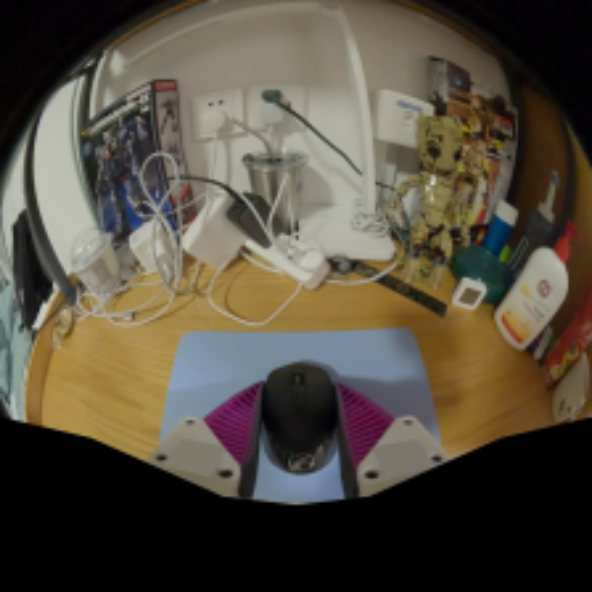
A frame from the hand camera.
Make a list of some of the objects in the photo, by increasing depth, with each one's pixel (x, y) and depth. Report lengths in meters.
gold robot figure: [440, 138]; 0.192 m
blue mouse pad: [381, 363]; 0.218 m
white square device: [469, 294]; 0.251 m
white power adapter: [215, 120]; 0.268 m
white power strip: [302, 262]; 0.269 m
white power adapter: [270, 114]; 0.270 m
white power adapter: [212, 239]; 0.275 m
white power adapter: [138, 241]; 0.281 m
black ruler: [366, 270]; 0.307 m

